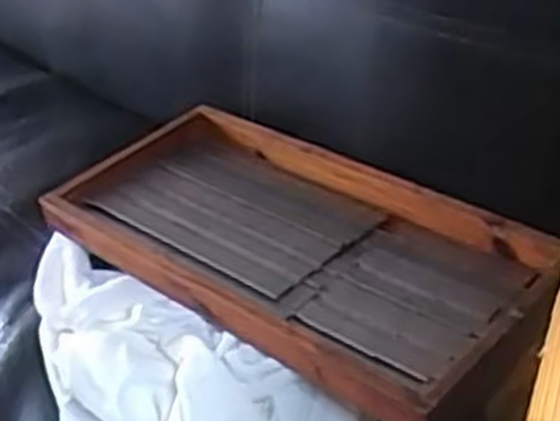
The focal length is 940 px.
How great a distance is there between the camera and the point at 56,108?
115.2 centimetres

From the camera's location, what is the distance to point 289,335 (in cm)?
67.7

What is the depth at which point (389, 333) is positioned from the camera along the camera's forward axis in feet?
2.266

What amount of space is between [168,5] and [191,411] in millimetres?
516

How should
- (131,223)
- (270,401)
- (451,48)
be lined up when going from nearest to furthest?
1. (270,401)
2. (451,48)
3. (131,223)

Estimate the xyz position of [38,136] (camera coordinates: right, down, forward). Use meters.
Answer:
(-0.271, -0.084, 1.077)

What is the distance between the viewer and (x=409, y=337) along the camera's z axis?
68.4 cm

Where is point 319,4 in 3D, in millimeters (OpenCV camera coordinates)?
(36, -189, 853)

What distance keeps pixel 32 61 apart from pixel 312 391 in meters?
0.759

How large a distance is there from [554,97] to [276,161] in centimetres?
28.0

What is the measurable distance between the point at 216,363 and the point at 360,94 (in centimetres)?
31.8

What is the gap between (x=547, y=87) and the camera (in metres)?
0.760

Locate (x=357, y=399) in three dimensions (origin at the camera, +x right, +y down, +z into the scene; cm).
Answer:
(5.2, 12.6, 63.4)

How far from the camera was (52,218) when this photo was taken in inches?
34.71

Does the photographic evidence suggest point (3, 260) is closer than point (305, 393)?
No

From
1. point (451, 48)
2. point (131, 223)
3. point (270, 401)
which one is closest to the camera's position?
point (270, 401)

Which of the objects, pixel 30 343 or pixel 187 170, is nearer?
pixel 30 343

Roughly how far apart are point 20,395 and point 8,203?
255 mm

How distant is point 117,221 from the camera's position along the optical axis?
87.2 centimetres

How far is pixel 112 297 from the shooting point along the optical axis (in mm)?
772

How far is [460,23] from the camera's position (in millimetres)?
754

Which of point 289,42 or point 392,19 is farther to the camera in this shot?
point 289,42

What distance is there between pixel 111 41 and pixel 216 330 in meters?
0.504
